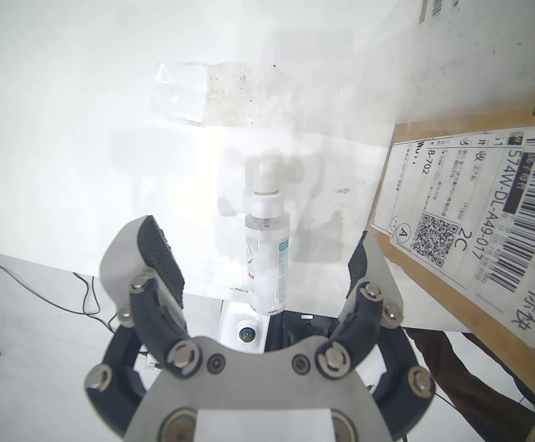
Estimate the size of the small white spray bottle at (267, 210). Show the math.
Real size ≈ 15.3 cm
Opposite edges: (267, 150), (267, 314)
Size in pixels = 314 − 150 = 164 px
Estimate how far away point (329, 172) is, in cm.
18.2
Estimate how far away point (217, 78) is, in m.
0.16
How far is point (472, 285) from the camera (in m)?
0.09
